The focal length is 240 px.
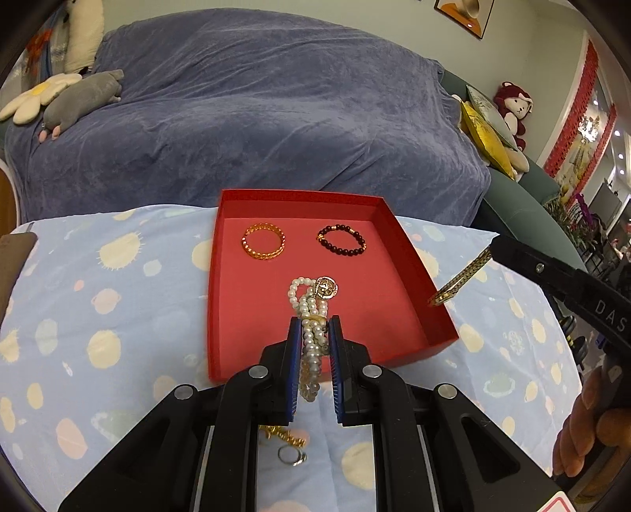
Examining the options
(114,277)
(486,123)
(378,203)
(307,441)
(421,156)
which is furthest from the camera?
(486,123)

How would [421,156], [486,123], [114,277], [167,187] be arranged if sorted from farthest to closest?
[486,123], [421,156], [167,187], [114,277]

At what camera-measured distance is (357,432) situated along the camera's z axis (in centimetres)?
18.7

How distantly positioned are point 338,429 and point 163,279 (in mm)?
243

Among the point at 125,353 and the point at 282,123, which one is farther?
the point at 282,123

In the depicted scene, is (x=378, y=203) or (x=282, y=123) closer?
(x=378, y=203)

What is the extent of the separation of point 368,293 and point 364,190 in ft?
1.993

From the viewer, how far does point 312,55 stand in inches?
31.75

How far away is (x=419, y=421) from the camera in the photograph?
61 mm

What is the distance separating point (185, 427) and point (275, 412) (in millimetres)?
28

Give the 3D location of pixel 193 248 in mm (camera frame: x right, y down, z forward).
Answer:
(-155, -21, 280)

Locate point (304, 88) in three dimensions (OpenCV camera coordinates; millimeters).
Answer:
(-53, -755, 847)

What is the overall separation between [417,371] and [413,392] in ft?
0.678

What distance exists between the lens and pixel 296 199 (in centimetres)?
33.0

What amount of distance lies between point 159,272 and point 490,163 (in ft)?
5.080

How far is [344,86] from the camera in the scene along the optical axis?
0.899 m

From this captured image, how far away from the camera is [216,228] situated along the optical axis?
249 millimetres

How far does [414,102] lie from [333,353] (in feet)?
4.464

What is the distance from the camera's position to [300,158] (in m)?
0.708

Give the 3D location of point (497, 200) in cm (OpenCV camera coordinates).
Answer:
(86.1, -30.6, 90.2)

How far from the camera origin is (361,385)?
7.4 centimetres

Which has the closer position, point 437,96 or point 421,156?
point 421,156

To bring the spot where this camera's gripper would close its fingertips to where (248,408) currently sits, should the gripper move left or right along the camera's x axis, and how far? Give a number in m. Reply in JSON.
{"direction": "left", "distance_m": 0.020}

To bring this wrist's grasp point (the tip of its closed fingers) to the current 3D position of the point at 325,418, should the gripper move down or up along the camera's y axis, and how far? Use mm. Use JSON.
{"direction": "down", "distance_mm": 105}

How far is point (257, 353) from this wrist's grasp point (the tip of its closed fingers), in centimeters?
11.6

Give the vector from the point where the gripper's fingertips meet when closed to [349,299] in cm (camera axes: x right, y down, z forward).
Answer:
(3.8, 0.6, 15.4)

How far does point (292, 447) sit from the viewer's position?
0.167 m
